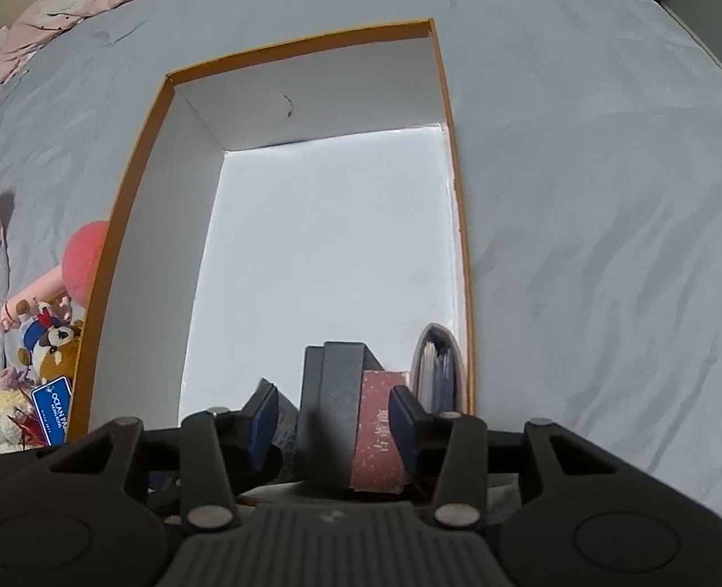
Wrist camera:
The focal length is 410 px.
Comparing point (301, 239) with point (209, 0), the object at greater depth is point (209, 0).
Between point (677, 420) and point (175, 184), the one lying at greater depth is point (175, 184).
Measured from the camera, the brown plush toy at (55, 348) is 29.2 cm away.
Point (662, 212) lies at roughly 29.3 cm from the camera.
